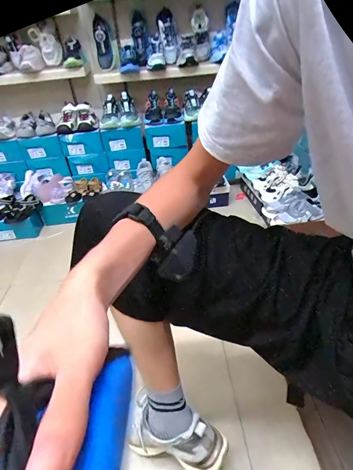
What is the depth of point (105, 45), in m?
1.27
